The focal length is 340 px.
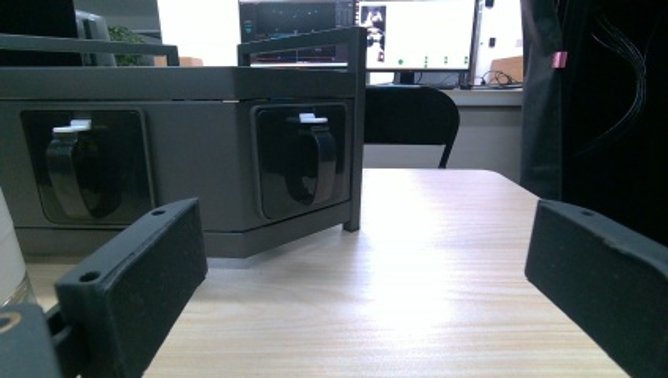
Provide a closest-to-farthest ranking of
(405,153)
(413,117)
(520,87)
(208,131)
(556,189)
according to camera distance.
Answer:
(208,131)
(413,117)
(556,189)
(405,153)
(520,87)

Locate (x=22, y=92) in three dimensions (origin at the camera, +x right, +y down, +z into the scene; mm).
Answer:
(-151, -47, 166)

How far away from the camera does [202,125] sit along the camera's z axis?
0.526 feet

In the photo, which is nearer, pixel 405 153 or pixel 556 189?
pixel 556 189

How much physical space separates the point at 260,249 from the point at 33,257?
0.450 feet

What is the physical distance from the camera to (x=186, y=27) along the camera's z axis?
360.9 cm

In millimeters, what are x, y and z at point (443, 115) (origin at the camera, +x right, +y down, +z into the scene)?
(269, -179, 836)

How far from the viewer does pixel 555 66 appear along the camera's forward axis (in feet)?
3.897

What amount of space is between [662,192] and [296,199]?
1454 mm

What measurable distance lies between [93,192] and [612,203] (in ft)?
5.001

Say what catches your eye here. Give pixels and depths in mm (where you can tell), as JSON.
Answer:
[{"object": "grey tray", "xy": [196, 148], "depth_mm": 164}, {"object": "white-lidded jar", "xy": [8, 260]}]

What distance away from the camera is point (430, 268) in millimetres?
188

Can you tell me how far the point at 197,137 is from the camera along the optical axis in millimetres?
162

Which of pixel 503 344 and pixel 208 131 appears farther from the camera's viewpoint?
pixel 208 131

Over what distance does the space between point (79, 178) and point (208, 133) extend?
0.198 feet

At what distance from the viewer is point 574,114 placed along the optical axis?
123.4cm

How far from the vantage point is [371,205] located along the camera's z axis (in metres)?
0.299

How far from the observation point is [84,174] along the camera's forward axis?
0.512 feet
